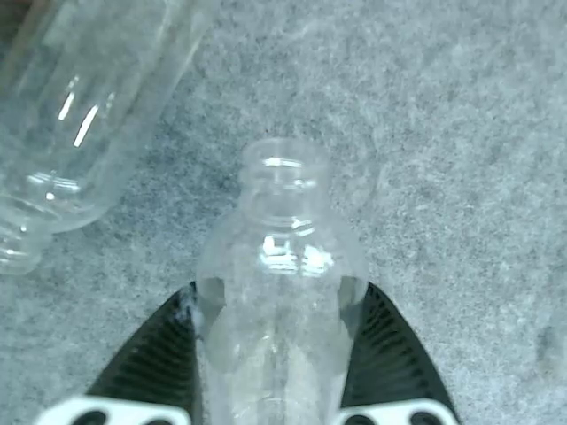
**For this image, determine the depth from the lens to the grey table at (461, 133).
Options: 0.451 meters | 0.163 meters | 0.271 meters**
0.163 meters

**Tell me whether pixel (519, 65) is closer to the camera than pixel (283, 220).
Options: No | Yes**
No

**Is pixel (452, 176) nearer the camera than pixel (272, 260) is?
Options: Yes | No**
No

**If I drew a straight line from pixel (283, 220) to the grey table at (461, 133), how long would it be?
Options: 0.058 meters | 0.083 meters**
0.083 meters

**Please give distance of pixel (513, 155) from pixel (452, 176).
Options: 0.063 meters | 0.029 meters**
0.029 meters

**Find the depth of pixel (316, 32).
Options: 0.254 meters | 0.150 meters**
0.150 meters

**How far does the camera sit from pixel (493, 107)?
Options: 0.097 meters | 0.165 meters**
0.165 meters

